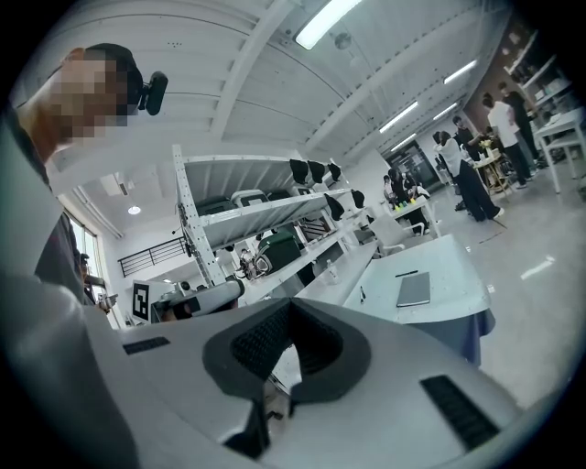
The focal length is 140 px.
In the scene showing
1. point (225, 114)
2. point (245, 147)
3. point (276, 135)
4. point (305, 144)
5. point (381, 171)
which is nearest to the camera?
point (225, 114)

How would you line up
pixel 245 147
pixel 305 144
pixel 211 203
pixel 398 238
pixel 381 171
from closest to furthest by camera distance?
pixel 211 203
pixel 398 238
pixel 245 147
pixel 305 144
pixel 381 171

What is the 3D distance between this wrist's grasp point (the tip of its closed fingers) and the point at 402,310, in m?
0.654

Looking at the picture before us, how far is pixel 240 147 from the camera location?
1.725 metres

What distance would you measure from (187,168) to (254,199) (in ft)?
1.682

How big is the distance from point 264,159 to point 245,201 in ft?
1.279

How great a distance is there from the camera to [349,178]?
544.0 centimetres

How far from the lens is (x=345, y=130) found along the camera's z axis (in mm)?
2882

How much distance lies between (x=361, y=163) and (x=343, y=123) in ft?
9.503

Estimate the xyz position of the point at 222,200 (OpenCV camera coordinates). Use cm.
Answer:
(-49.1, -22.3, 87.9)

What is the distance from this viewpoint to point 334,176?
1.661 meters

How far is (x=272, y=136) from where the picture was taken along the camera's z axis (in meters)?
2.120

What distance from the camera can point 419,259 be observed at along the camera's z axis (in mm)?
688

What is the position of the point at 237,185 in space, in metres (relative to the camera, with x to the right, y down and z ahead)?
(-0.532, -0.448, 1.231)

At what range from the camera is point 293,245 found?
104.0cm

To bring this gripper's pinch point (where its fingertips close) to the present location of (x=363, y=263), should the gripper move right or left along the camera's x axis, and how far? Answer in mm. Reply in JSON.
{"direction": "right", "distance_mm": 724}

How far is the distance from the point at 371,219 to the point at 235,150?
2119mm

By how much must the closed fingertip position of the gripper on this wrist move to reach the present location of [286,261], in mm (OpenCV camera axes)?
(-44, 152, 855)

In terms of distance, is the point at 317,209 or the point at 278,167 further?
the point at 317,209

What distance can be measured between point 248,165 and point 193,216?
66.9 cm

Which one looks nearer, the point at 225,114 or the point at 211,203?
the point at 211,203

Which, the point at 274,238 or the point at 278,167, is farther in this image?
the point at 278,167

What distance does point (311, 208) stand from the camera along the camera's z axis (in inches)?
70.53

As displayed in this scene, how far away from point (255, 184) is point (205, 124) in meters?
1.136

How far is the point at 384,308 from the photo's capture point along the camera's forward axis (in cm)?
54.7

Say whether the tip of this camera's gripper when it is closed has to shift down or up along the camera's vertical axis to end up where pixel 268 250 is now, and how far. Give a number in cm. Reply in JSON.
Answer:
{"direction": "down", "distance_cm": 6.7}

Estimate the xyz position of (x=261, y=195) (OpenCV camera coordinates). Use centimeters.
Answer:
(-26.0, -30.1, 109.0)
